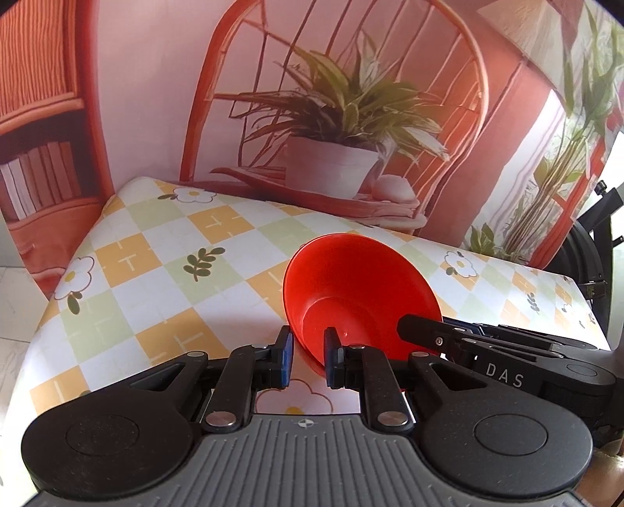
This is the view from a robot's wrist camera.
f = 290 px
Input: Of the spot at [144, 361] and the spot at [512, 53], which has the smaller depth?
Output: the spot at [144, 361]
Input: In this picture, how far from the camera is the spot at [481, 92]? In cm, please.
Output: about 31.9 cm
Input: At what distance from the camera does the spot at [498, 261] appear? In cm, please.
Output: about 43.7 cm
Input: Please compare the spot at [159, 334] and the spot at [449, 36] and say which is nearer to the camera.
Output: the spot at [159, 334]
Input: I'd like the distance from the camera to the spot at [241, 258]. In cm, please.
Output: about 28.6 cm
